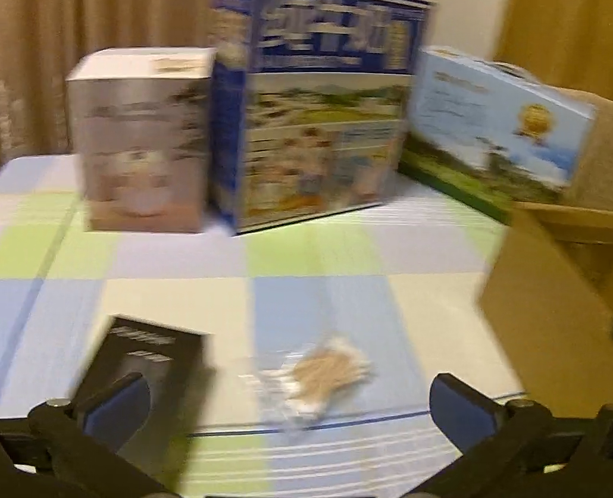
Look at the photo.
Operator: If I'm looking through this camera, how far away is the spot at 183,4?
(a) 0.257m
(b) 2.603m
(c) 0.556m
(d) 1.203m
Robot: d
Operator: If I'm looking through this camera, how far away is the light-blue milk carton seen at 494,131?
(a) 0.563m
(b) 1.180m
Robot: a
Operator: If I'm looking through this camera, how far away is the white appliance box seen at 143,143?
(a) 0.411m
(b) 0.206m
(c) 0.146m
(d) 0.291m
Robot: a
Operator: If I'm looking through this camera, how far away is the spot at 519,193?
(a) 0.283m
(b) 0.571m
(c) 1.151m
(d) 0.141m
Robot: b
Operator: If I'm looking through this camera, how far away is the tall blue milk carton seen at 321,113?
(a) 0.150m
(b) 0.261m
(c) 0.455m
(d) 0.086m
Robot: c
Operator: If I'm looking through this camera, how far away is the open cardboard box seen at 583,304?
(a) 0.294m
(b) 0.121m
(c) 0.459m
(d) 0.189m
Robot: a
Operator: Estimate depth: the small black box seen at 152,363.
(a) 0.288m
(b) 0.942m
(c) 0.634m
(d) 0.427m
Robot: a
